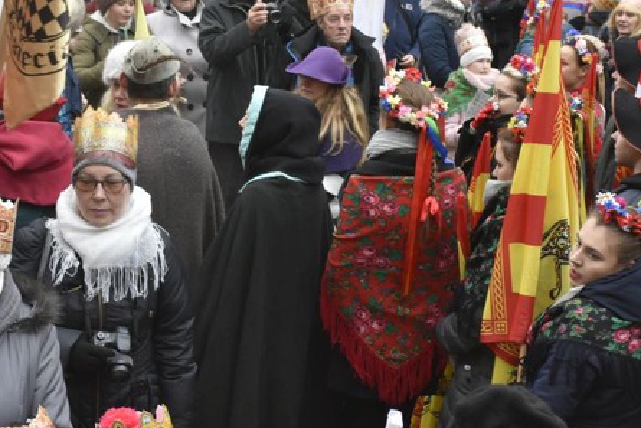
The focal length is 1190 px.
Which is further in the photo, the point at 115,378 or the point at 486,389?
the point at 115,378

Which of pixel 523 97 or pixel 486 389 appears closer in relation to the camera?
pixel 486 389

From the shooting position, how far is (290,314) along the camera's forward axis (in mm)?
4536

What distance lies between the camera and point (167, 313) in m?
4.02

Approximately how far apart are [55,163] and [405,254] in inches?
52.8

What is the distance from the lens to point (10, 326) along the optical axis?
3357 millimetres

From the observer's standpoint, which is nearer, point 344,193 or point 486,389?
point 486,389

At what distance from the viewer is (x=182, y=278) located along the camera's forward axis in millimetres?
4051

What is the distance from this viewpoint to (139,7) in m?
7.02

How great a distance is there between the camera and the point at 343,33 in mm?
6568

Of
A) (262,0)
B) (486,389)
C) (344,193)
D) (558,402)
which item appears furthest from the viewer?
(262,0)

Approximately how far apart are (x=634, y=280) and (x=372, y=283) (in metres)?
1.09

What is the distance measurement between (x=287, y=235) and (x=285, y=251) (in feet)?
0.20

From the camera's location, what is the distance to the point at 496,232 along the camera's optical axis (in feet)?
14.1

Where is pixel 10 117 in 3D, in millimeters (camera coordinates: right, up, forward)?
(-1150, 358, 4408)

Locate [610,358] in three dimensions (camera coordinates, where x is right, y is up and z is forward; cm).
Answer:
(87, -43, 364)

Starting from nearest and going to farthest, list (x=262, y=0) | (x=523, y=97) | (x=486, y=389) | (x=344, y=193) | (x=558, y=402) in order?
(x=486, y=389), (x=558, y=402), (x=344, y=193), (x=523, y=97), (x=262, y=0)

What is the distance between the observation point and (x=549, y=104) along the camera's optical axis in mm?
3989

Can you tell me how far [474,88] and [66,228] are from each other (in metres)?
3.63

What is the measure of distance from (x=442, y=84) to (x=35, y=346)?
18.2ft

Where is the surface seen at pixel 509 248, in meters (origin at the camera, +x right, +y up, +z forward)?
(0.63, -0.11, 4.01)

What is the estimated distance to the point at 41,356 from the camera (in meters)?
3.40

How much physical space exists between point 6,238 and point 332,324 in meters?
1.59
